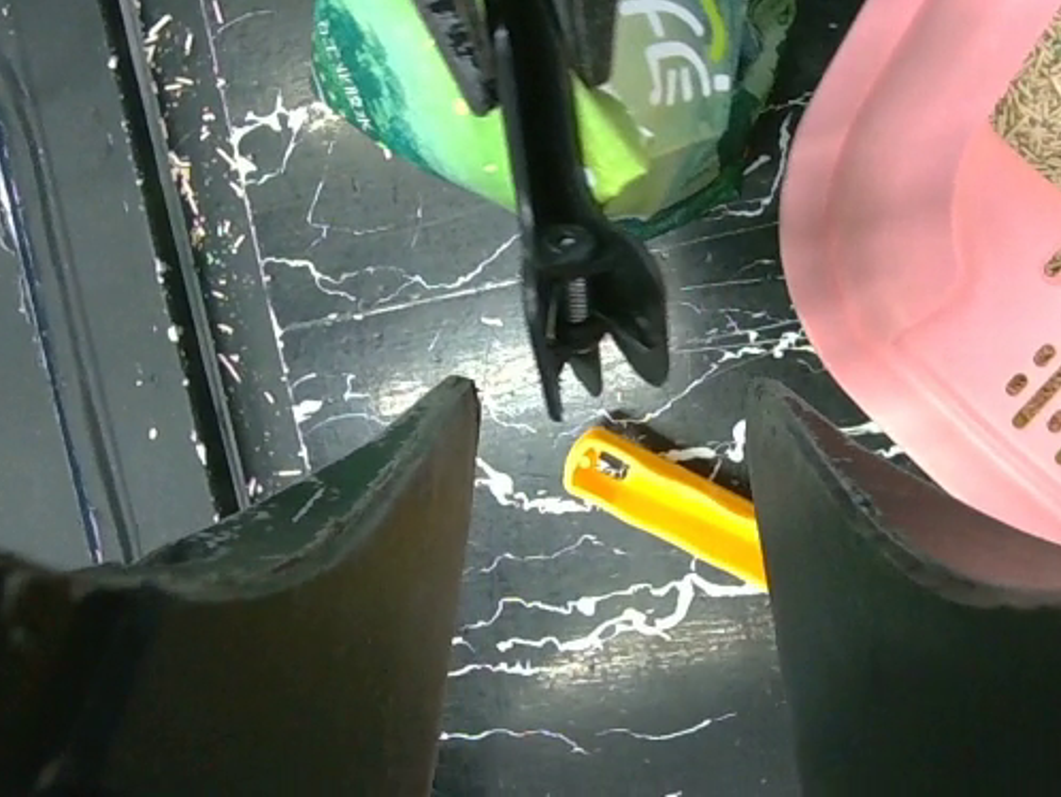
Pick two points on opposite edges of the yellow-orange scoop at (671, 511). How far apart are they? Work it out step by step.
Actual size ≈ 2.4 cm
Edge pixels: (659, 536), (690, 473)
Size in the image = √((690 - 659)² + (536 - 473)²) = 70 px
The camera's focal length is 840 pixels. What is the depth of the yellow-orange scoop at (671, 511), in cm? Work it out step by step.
Distance from the camera = focal length · actual size / size in the image = 840 · 2.4 / 70 = 28.8 cm
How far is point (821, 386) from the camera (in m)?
0.30
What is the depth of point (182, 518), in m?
0.34
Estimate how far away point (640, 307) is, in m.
0.14
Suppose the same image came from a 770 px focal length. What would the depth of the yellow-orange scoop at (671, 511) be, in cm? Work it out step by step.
Distance from the camera = focal length · actual size / size in the image = 770 · 2.4 / 70 = 26.4 cm
